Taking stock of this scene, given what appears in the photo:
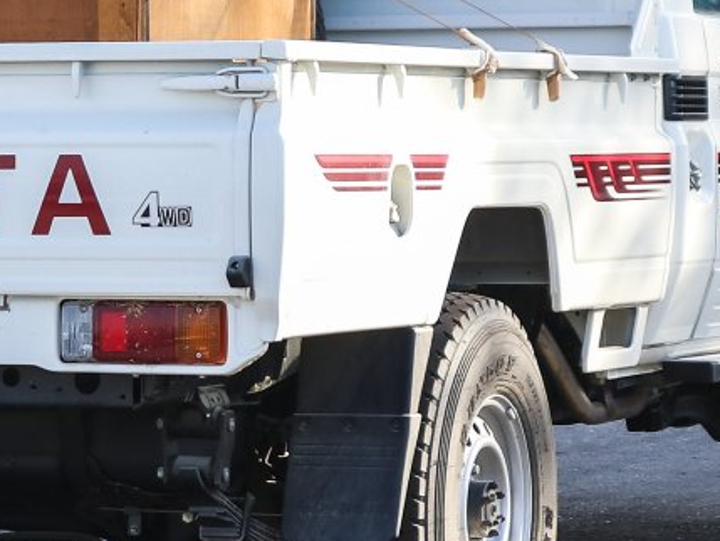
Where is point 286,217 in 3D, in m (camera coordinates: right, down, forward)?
(-0.14, -0.10, 5.09)

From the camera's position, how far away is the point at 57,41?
5.93 meters

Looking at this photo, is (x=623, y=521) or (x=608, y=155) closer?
(x=608, y=155)

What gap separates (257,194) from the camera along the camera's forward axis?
5.09 m

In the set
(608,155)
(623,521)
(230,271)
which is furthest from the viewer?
(623,521)

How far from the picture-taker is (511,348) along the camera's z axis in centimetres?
610

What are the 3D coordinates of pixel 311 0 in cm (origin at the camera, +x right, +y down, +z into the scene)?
(-13, -70, 691)

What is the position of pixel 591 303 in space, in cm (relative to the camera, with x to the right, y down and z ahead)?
(56, 8, 645)

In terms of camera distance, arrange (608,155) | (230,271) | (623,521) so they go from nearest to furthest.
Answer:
(230,271)
(608,155)
(623,521)

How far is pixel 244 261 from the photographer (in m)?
5.11

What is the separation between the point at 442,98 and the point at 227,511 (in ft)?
3.25

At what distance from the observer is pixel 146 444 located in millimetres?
5617

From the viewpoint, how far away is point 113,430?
565 cm

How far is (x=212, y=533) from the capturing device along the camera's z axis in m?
5.63

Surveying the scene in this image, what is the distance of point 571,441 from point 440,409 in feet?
16.1

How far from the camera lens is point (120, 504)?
578cm

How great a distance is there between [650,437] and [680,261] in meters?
3.84

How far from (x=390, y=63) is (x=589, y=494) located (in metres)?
4.15

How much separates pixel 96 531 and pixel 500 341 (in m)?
1.01

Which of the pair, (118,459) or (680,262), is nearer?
(118,459)

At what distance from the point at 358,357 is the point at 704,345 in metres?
2.02

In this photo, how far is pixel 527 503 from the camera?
6.32 metres

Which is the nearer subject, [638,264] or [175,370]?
[175,370]
